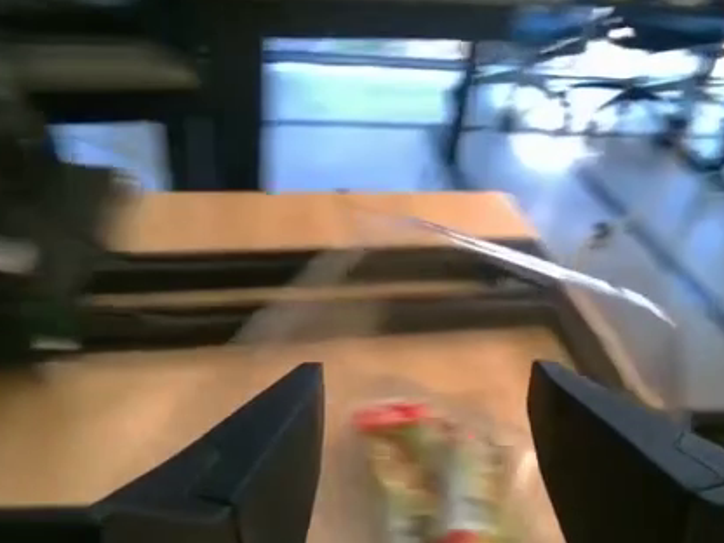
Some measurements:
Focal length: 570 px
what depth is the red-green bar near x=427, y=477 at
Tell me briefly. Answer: From the viewpoint of this photo, the red-green bar near x=427, y=477 is 27.6cm away.
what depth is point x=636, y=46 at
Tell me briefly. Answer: From the viewpoint of this photo, point x=636, y=46 is 264.7cm away.
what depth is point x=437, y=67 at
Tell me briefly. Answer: From the viewpoint of this photo, point x=437, y=67 is 355.5cm away.
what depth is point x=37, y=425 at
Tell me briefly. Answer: From the viewpoint of this photo, point x=37, y=425 is 29.0cm away.
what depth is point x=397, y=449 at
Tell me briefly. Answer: From the viewpoint of this photo, point x=397, y=449 is 28.6cm away.
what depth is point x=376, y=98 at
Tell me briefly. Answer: From the viewpoint of this photo, point x=376, y=98 is 309.6cm away.
